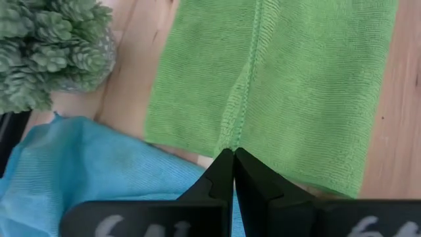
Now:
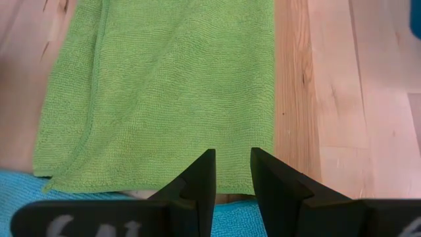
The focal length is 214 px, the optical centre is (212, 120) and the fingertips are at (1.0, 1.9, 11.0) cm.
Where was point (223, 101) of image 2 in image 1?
[319, 91]
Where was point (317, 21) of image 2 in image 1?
out of view
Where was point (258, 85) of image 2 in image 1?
[365, 80]
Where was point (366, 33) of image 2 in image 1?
out of view
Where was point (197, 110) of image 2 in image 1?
[290, 96]
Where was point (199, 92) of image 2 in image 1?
[296, 78]
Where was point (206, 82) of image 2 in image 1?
[304, 69]
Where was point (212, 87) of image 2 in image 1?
[309, 75]
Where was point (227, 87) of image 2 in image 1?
[326, 77]
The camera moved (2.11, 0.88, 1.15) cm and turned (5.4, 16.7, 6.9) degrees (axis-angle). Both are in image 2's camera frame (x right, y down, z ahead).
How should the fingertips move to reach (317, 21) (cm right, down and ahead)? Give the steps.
Match in image 1: out of view, so can't triangulate
Depth ≈ 21.8 cm
Right of the camera ≈ 10.8 cm
Down from the camera ≈ -10.2 cm
From the fingertips = (right, down, depth) − fingertips = (10.8, -10.2, 21.8) − (1.0, 1.9, 11.0) = (9.8, -12.1, 10.8) cm
Between the fingers? no
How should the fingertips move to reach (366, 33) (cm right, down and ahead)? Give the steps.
Match in image 1: out of view, so can't triangulate
Depth ≈ 21.5 cm
Right of the camera ≈ 15.7 cm
Down from the camera ≈ -8.9 cm
From the fingertips = (right, down, depth) − fingertips = (15.7, -8.9, 21.5) − (1.0, 1.9, 11.0) = (14.7, -10.8, 10.5) cm
Between the fingers? no
